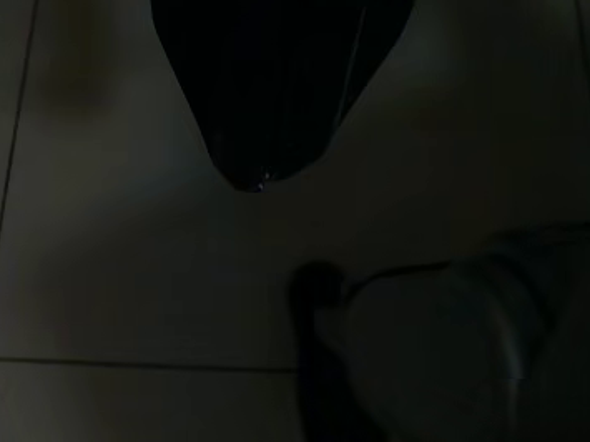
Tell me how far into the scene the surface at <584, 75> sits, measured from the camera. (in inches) roughly 28.8 inches
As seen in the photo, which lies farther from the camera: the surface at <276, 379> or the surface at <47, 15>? the surface at <47, 15>
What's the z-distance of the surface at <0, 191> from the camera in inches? roughly 24.7 inches
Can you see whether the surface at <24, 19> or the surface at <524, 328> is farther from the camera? the surface at <24, 19>
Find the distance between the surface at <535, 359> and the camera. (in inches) roughly 7.9 inches
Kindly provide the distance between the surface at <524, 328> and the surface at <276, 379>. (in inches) roughly 15.8 inches
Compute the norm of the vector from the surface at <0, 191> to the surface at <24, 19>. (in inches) roughly 8.1 inches
